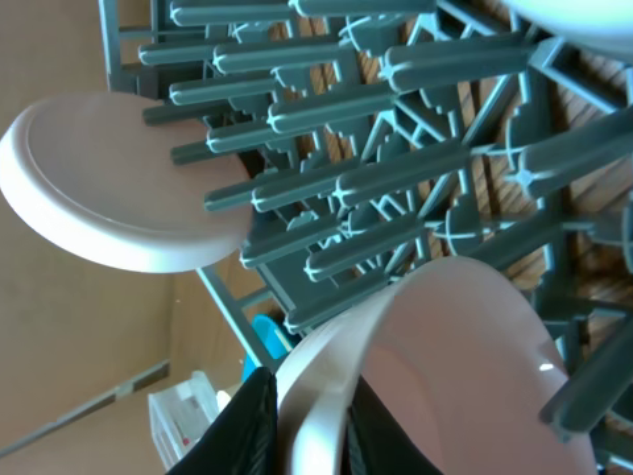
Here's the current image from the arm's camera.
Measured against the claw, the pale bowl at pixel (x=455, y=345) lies right.
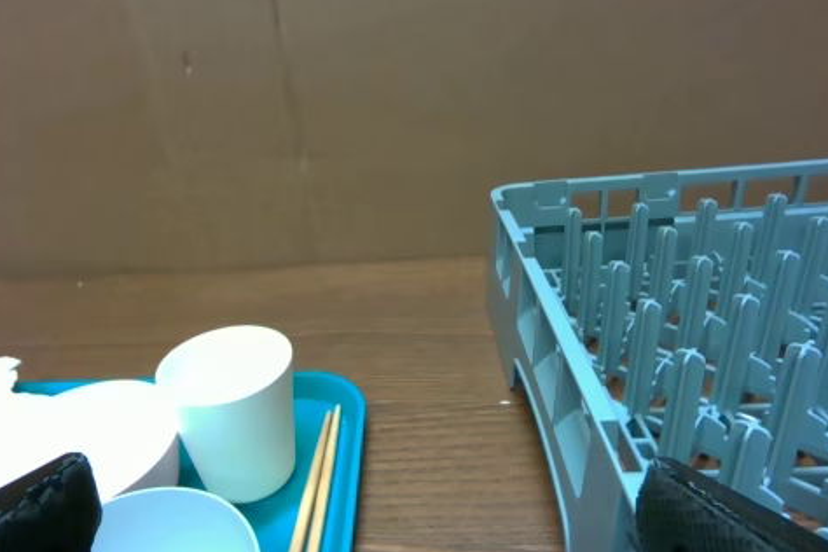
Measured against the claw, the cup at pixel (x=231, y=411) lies left.
